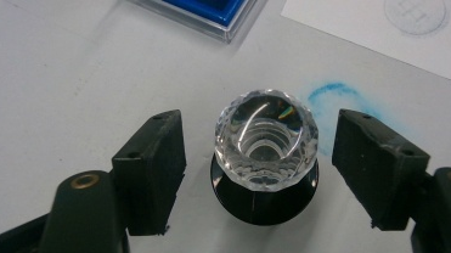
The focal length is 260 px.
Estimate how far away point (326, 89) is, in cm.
16.4
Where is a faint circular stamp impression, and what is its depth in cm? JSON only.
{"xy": [415, 13], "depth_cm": 17.6}
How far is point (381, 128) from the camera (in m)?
0.09
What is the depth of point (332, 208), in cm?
14.5
